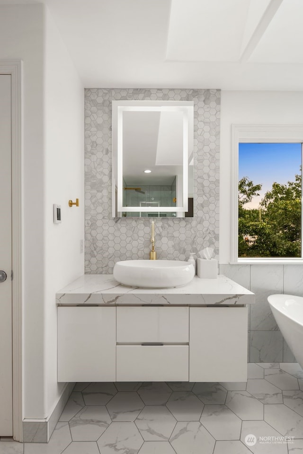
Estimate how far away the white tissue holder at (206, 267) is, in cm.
225.2
